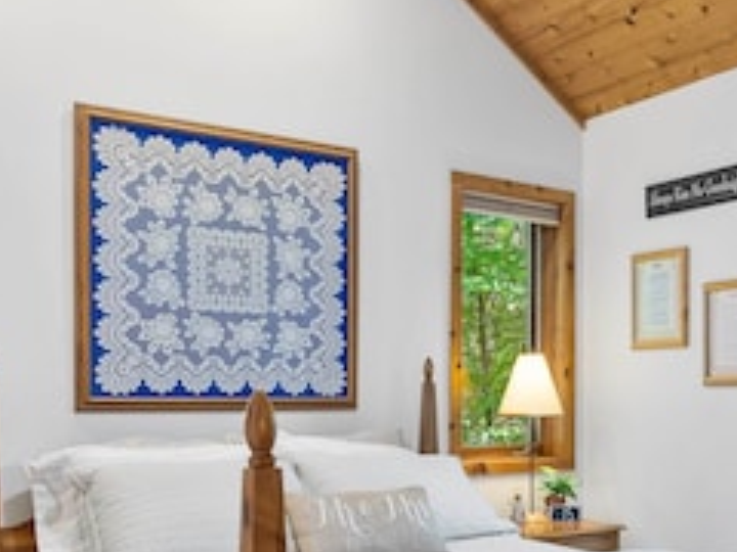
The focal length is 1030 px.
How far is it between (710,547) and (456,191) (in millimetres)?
1798

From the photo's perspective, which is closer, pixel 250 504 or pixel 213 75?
pixel 250 504

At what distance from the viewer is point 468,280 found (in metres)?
4.40

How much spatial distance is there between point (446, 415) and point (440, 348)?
0.28 m

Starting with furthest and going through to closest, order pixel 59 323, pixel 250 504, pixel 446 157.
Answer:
pixel 446 157, pixel 59 323, pixel 250 504

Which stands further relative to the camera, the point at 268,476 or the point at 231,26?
the point at 231,26

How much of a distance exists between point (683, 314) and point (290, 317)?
5.10ft

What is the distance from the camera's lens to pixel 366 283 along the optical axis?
4093mm

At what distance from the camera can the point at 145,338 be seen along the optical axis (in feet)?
12.1

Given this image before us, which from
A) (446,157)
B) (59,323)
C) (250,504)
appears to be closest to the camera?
(250,504)

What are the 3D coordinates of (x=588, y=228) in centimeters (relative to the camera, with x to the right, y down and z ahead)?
(100, -22, 461)

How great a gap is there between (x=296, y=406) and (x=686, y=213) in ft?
5.70

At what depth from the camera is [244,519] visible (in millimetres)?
1464

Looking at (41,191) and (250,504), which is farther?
(41,191)

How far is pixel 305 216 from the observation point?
397 centimetres

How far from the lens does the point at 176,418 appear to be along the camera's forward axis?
12.2ft

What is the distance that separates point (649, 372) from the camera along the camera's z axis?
421 centimetres

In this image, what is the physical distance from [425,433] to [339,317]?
0.57 meters

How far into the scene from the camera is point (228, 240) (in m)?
3.82

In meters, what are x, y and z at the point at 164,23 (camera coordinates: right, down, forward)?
(-0.67, -0.86, 3.86)

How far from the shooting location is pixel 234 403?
381 cm

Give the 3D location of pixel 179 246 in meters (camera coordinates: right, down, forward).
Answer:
(-0.62, -0.09, 3.76)

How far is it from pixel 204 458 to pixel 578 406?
190 centimetres
